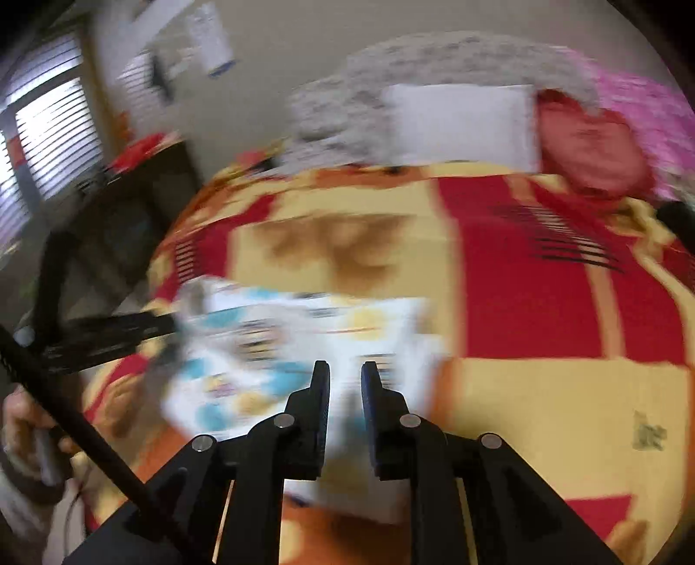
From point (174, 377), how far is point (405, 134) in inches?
27.88

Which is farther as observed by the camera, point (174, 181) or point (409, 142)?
point (174, 181)

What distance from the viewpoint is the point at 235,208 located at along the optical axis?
0.56 meters

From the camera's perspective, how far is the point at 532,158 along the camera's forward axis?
474mm

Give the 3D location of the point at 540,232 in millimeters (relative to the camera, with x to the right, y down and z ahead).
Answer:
(174, -59, 182)

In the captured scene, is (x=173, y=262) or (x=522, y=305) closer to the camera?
(x=522, y=305)

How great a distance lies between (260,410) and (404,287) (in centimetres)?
15.1

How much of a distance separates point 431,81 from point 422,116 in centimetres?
16.8

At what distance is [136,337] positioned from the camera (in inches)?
5.99

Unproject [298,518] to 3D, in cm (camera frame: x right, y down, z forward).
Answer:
(-3.0, 15.0, 13.6)

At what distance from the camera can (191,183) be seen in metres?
1.47

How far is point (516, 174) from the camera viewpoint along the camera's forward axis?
11.74 inches

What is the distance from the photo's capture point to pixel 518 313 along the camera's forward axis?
16.8 cm

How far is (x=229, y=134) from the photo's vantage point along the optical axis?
121.5 cm

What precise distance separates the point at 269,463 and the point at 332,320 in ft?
0.54

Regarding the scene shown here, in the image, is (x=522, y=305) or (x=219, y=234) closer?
(x=522, y=305)

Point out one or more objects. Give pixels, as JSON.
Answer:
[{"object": "garment", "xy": [269, 348]}]

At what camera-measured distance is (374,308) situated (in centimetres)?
22.0
